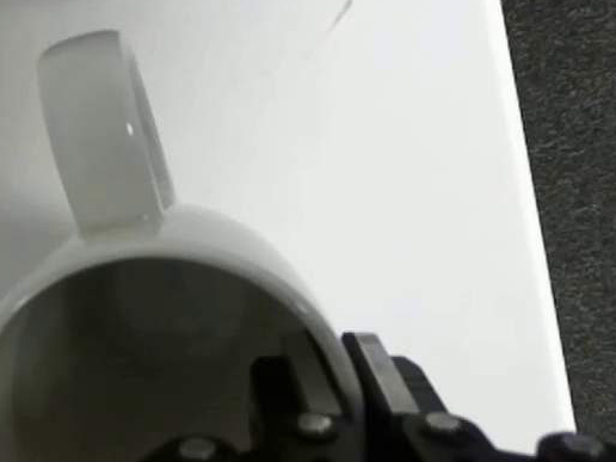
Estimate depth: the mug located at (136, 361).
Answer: I'd say 21.5 cm.
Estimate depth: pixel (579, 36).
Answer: I'd say 116.5 cm.
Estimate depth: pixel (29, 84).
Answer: I'd say 27.2 cm.
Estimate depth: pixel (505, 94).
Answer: I'd say 27.5 cm.
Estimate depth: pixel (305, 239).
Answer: I'd say 28.3 cm.
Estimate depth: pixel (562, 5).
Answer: I'd say 115.5 cm.
